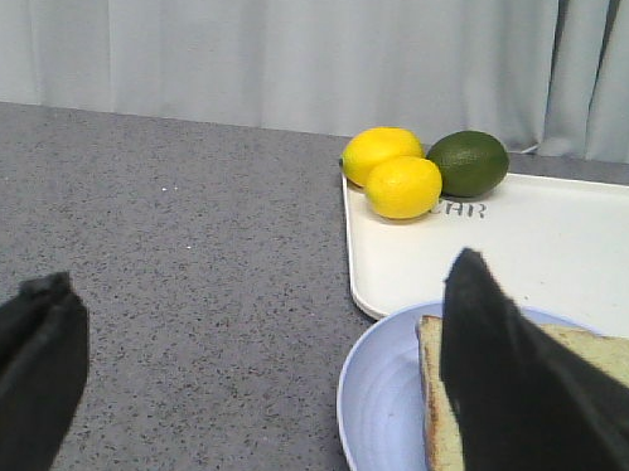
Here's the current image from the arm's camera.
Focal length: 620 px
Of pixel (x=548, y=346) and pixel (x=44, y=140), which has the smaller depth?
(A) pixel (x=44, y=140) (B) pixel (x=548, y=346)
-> B
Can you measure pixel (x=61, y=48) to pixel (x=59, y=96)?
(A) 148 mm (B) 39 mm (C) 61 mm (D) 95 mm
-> C
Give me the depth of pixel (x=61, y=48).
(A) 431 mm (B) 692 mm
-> B
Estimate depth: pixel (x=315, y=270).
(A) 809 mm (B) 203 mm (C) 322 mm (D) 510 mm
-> D
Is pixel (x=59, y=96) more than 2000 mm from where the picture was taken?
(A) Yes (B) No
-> B
